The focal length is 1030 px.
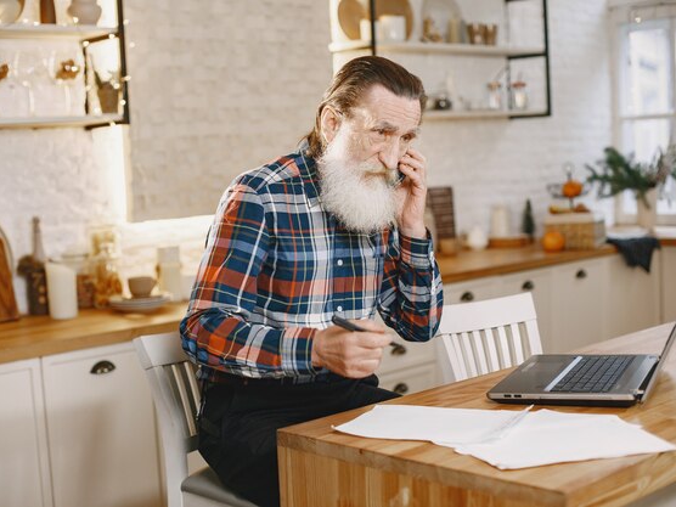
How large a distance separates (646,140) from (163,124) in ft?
12.5

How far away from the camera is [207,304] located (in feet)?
7.62

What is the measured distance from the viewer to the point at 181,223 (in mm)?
4511

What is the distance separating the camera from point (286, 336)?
220 centimetres

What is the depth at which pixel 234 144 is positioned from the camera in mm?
4511

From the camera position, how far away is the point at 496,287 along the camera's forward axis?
196 inches

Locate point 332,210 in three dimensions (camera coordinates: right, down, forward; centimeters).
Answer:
(-1, -11, 255)

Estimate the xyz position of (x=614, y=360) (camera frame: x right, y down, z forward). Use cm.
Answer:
(65, 25, 245)

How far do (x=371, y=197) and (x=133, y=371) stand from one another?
1.46 metres

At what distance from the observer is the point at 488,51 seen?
5.76m

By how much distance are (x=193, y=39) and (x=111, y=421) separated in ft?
5.54

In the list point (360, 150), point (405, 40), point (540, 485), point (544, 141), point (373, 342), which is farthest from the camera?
point (544, 141)

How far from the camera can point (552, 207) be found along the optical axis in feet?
19.4

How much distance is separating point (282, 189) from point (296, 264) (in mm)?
192

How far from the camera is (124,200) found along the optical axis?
428 cm

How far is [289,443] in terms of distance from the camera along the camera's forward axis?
6.65 ft

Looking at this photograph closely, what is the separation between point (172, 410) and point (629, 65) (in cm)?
522

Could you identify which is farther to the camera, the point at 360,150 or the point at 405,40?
the point at 405,40

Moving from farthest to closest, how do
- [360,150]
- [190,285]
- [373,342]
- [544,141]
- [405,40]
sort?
1. [544,141]
2. [405,40]
3. [190,285]
4. [360,150]
5. [373,342]

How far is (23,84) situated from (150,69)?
53 centimetres

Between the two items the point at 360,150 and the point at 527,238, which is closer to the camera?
the point at 360,150

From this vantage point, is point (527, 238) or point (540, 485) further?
point (527, 238)

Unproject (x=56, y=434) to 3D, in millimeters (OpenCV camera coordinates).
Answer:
(-931, 599, 3419)
